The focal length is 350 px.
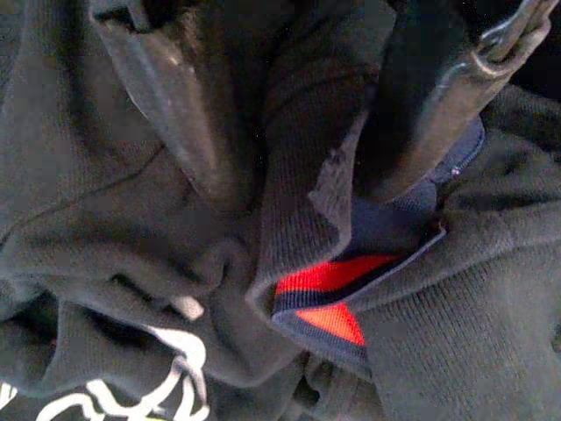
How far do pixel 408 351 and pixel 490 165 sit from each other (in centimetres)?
7.0

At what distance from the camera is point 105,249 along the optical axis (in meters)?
0.09

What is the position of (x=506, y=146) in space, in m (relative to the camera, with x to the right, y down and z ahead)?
(0.078, -0.024, 0.119)

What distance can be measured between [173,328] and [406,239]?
74mm

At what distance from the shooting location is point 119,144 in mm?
95

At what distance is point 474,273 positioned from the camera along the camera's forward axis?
3.45 inches

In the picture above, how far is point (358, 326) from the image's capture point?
9.8 cm

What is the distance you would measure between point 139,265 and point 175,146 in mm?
44

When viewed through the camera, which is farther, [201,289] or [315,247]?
[201,289]

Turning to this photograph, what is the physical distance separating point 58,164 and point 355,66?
83 mm

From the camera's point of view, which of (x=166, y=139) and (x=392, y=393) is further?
(x=392, y=393)

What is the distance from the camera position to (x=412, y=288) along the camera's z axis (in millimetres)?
87

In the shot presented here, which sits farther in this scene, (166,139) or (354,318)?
(354,318)

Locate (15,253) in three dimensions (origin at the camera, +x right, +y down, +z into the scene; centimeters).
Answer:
(-6.8, 1.0, 8.7)

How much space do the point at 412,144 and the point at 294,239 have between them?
31 millimetres

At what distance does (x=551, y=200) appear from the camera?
10.1cm

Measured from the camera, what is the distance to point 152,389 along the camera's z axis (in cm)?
11.6

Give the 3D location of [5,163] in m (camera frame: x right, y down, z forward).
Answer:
(-0.075, -0.014, 0.094)

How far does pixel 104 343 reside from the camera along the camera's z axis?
0.348ft

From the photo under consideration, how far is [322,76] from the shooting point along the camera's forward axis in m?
0.09

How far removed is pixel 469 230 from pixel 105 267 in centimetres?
9.4
